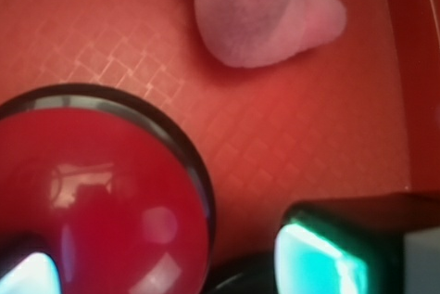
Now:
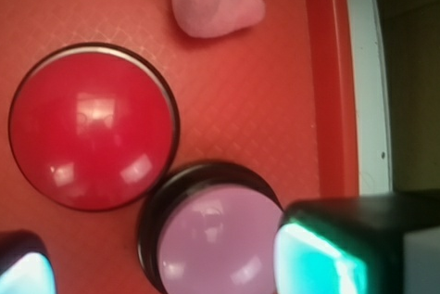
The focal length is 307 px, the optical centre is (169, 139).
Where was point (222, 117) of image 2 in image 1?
[278, 186]
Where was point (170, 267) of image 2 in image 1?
out of view
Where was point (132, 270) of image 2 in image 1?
out of view
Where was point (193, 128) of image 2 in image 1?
[234, 207]
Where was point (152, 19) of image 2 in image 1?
[164, 40]
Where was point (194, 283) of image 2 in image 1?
out of view
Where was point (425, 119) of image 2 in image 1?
out of view
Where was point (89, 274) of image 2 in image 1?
out of view
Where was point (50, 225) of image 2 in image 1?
out of view
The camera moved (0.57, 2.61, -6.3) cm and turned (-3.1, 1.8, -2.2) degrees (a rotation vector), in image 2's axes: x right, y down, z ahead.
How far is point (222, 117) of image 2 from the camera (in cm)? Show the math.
Same point in image 1: (278, 186)
Lens distortion: small
With the camera's turn undone = (278, 186) rotated by (3.1, -1.8, 2.2) degrees = (265, 173)
Parallax in y = 173 - 117 = 56 px
Pixels from centre = 173 - 139 = 34 px
Depth = (focal length · move down - pixels from centre · move ahead) / parallax = (307 · 2.61 - 34 · (-6.3)) / 56 = (801.27 - (-214.2)) / 56 = 1015.47 / 56 = 18.1 cm
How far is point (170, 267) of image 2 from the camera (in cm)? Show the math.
Same point in image 1: out of view, so can't triangulate
Estimated depth ≈ 14.9 cm
